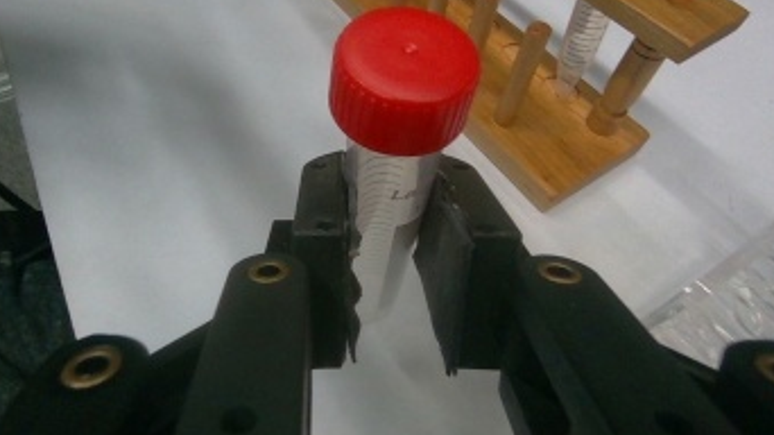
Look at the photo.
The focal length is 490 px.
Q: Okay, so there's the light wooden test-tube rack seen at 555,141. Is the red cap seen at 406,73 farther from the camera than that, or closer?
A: Closer
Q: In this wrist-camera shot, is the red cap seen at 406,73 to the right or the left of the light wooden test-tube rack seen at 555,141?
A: Left
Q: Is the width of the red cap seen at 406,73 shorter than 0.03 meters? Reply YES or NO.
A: YES
